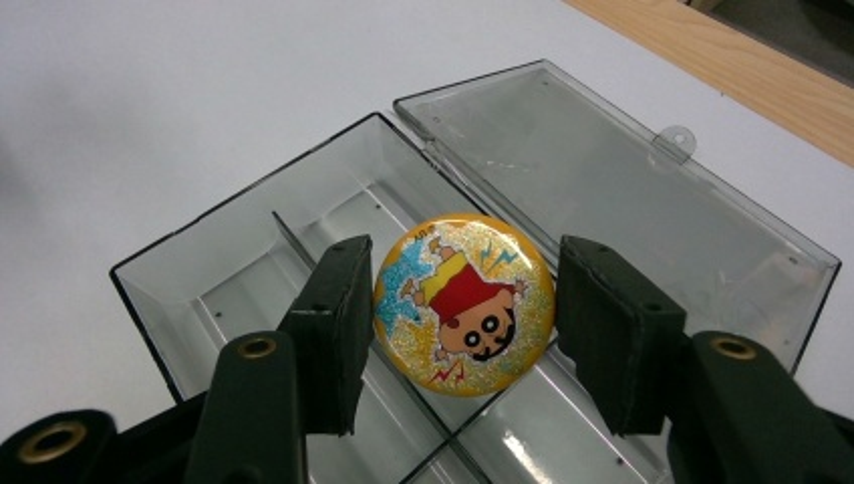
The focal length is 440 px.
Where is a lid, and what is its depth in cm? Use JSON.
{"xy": [627, 192], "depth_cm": 21.8}
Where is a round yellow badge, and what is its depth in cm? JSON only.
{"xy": [464, 303], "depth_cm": 8.9}
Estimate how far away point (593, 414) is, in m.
0.169
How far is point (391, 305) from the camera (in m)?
0.093
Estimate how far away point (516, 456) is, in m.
0.163
